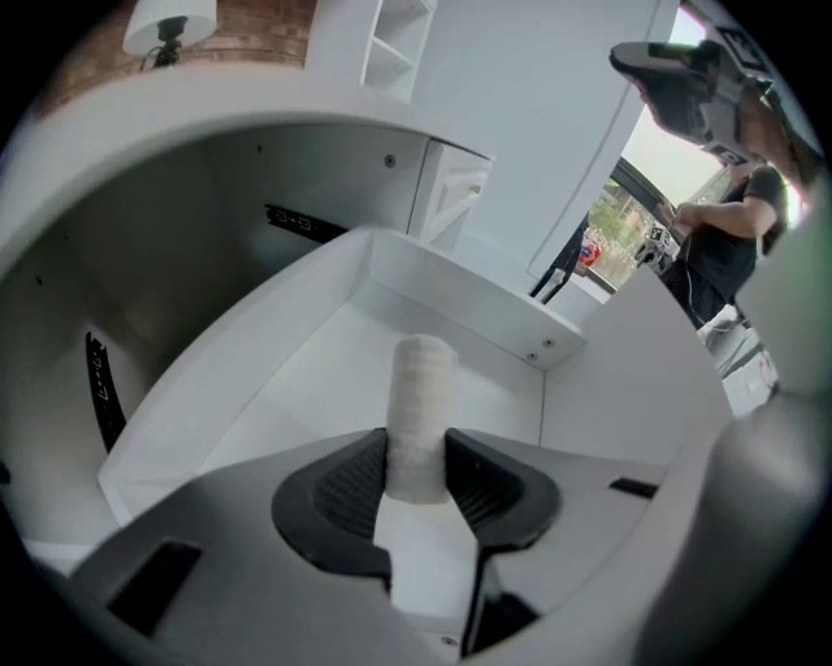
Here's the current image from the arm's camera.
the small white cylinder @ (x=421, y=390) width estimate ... 34 millimetres
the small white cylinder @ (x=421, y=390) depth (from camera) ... 106 millimetres
